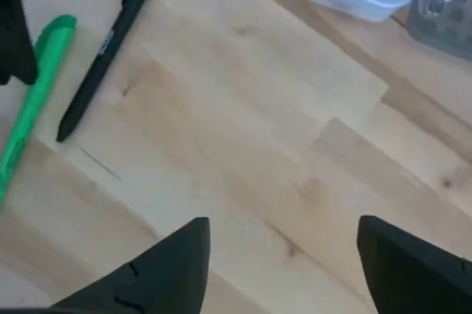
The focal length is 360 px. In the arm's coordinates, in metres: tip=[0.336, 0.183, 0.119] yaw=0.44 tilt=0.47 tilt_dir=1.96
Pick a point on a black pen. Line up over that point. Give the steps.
Black pen: pixel (72, 115)
Going straight down, the gripper lands at: (271, 226)
Offset right in the picture: about -0.130 m
Offset up in the picture: about 0.072 m
Picture right, in the arm's axes = (cos(yaw), sin(yaw)) = (cos(0.44), sin(0.44)) = (0.905, 0.426)
Picture up, in the arm's axes = (-sin(yaw), cos(yaw)) = (-0.426, 0.905)
Move = offset right * picture right + offset up * picture up = -0.130 * (0.905, 0.426) + 0.072 * (-0.426, 0.905) = (-0.148, 0.010) m
Target = tip + move = (0.336, 0.183) + (-0.148, 0.010) = (0.188, 0.193) m
Length of the move = sqrt((-0.148)^2 + 0.010^2) = 0.148 m
Already lined up (within 0.02 m)? 0.148 >= 0.02, so no
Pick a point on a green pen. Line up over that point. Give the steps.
Green pen: pixel (54, 41)
Going straight down, the gripper lands at: (271, 226)
Offset right in the picture: about -0.146 m
Offset up in the picture: about 0.122 m
Picture right, in the arm's axes = (cos(yaw), sin(yaw)) = (cos(0.44), sin(0.44)) = (0.905, 0.426)
Picture up, in the arm's axes = (-sin(yaw), cos(yaw)) = (-0.426, 0.905)
Move = offset right * picture right + offset up * picture up = -0.146 * (0.905, 0.426) + 0.122 * (-0.426, 0.905) = (-0.184, 0.048) m
Target = tip + move = (0.336, 0.183) + (-0.184, 0.048) = (0.152, 0.231) m
Length of the move = sqrt((-0.184)^2 + 0.048^2) = 0.190 m
Already lined up (within 0.02 m)? 0.190 >= 0.02, so no
